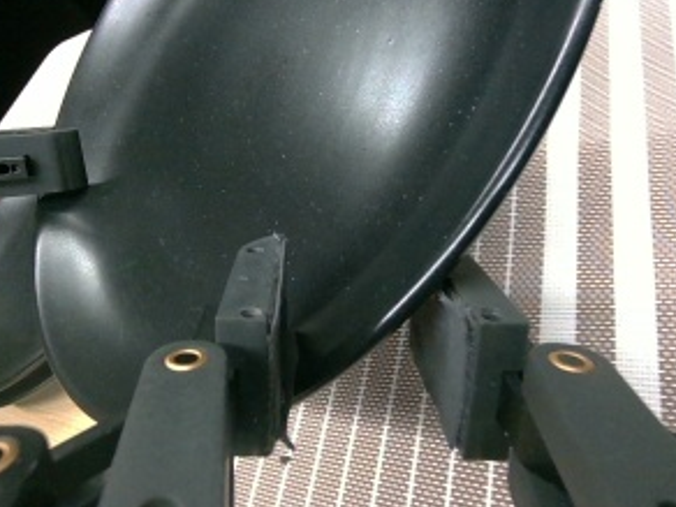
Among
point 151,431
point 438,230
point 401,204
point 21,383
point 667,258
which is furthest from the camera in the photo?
point 21,383

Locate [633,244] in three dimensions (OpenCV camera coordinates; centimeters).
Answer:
(10.2, -0.3, 18.0)

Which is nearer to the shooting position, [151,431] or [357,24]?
[151,431]

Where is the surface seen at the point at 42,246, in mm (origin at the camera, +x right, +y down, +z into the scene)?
(-116, -3, 190)

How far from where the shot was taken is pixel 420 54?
0.118 meters

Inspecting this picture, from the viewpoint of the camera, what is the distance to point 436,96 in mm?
107

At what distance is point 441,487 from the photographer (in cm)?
16.9

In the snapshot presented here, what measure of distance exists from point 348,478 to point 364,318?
12.1 centimetres

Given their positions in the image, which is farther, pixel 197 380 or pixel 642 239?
pixel 642 239

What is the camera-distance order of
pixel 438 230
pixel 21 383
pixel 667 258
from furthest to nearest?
1. pixel 21 383
2. pixel 667 258
3. pixel 438 230

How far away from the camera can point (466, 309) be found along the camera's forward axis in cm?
7.6

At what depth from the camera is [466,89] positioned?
9.8 cm

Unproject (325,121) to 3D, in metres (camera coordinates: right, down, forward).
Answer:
(-0.004, -0.039, 0.150)

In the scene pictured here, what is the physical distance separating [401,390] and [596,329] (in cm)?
7.0

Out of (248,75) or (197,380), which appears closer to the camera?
(197,380)

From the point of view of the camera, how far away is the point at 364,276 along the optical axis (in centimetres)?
9.8

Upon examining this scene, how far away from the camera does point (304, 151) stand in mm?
155

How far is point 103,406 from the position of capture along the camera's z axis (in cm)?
14.4

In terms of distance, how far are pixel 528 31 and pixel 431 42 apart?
35 millimetres

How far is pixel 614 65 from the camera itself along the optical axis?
220 mm

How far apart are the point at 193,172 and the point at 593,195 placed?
15.1cm

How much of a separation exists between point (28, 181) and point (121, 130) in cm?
4.3
